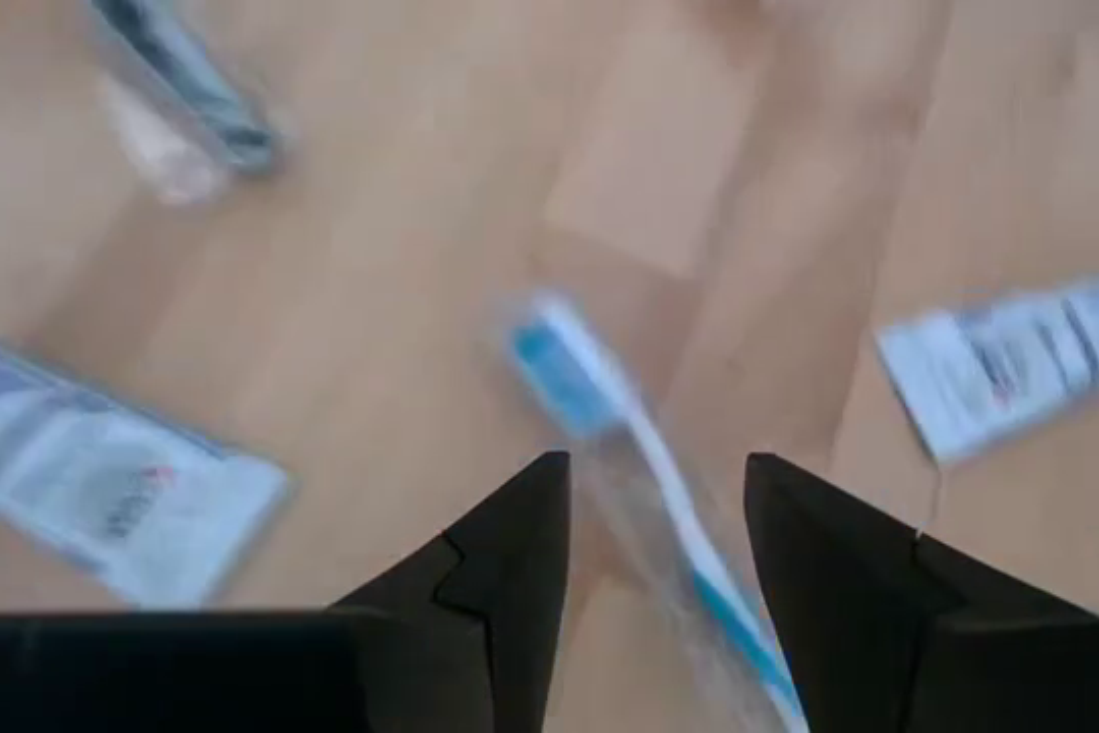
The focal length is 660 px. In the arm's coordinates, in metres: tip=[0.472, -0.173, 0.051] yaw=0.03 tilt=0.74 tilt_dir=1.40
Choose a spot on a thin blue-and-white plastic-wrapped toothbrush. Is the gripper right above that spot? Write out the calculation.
Thin blue-and-white plastic-wrapped toothbrush: at (638, 489)
Spot straight below the gripper: (609, 528)
Error right in the picture ≈ 0.007 m
Error up in the picture ≈ 0.009 m
Picture right, in the arm's axes = (cos(yaw), sin(yaw)) = (cos(0.03), sin(0.03)) = (1.000, 0.030)
Picture up, in the arm's axes = (-sin(yaw), cos(yaw)) = (-0.030, 1.000)
Move = error right × picture right + error up × picture up = 0.007 × (1.000, 0.030) + 0.009 × (-0.030, 1.000) = (0.007, 0.009) m
New position = tip + move = (0.472, -0.173) + (0.007, 0.009) = (0.479, -0.164) m
Distance to move = √(0.007² + 0.009²) = 0.011 m
Lined up (within 0.02 m)? 0.011 < 0.02, so yes
